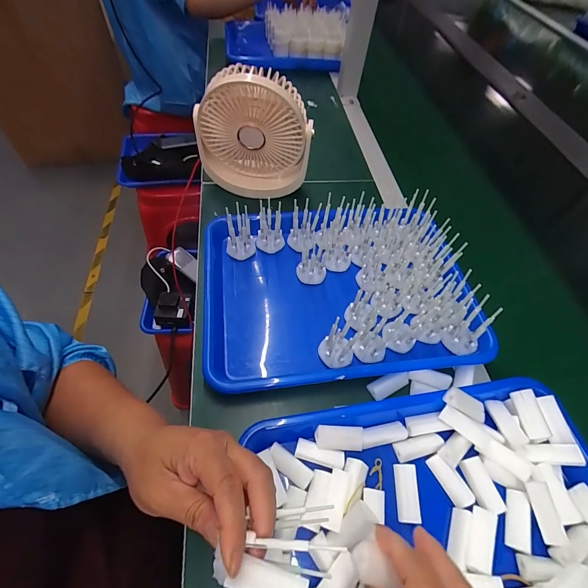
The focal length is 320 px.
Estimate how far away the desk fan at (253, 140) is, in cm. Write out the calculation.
Edge pixels: (253, 66), (253, 198)
Physical span ≈ 18.8 cm
Span in pixels = 198 − 66 = 132 px
Distance = focal length × physical span ÷ span in pixels = 320 × 18.8 ÷ 132 = 45.6 cm
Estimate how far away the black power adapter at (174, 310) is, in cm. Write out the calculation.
Edge pixels: (153, 311), (194, 311)
Physical span ≈ 9.4 cm
Span in pixels = 194 − 153 = 41 px
Distance = focal length × physical span ÷ span in pixels = 320 × 9.4 ÷ 41 = 73.4 cm
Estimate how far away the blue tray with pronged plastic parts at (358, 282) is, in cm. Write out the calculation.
Edge pixels: (202, 346), (499, 310)
Physical span ≈ 37.5 cm
Span in pixels = √((499 − 202)² + (346 − 310)²) = 299 px
Distance = focal length × physical span ÷ span in pixels = 320 × 37.5 ÷ 299 = 40.1 cm
